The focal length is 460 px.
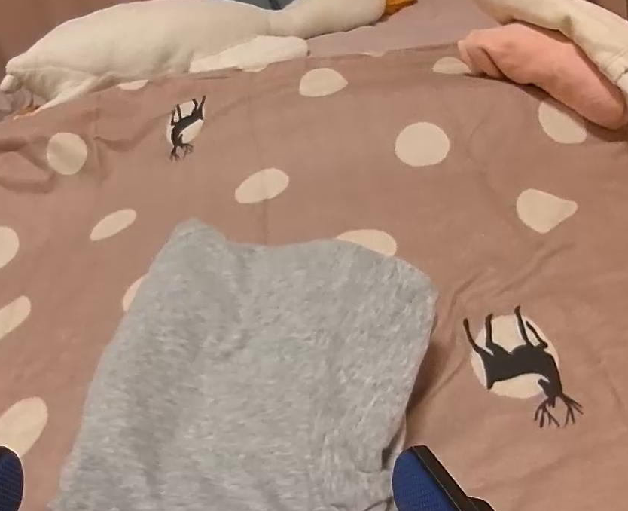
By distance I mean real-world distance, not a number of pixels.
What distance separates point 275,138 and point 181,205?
14.8 cm

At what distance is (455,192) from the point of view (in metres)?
0.470

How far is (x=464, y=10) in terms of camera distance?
35.28 inches

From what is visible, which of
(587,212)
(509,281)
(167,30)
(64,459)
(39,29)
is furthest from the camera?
(39,29)

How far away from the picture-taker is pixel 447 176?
1.636 ft

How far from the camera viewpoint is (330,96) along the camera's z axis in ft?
1.966

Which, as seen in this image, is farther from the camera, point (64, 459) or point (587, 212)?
point (587, 212)

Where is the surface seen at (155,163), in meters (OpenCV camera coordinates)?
(-0.220, -0.135, 0.628)

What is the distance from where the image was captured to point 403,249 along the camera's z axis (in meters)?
0.416

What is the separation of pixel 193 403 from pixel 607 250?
36.6cm

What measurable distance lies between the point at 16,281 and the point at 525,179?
2.058 feet

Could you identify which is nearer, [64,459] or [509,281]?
[64,459]

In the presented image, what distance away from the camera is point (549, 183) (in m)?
0.450

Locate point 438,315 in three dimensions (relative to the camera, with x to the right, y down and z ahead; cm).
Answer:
(9.5, 4.2, 34.1)

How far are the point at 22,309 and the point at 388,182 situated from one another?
44.2 centimetres

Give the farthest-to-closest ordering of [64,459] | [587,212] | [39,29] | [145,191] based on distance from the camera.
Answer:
[39,29], [145,191], [587,212], [64,459]

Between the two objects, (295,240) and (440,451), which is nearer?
(440,451)

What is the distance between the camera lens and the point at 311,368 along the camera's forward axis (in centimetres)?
25.7

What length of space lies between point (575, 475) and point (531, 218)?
10.03 inches

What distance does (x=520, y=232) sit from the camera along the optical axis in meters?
0.401

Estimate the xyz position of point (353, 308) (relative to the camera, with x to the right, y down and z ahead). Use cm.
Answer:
(2.3, 3.0, 26.4)

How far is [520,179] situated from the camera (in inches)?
18.29

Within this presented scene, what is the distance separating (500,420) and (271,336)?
0.156 metres
